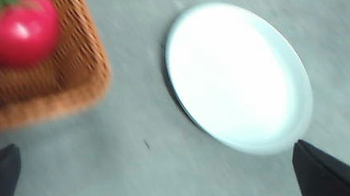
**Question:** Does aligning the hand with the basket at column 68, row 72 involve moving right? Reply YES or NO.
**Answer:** NO.

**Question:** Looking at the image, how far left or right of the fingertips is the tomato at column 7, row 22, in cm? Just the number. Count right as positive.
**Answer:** -12.1

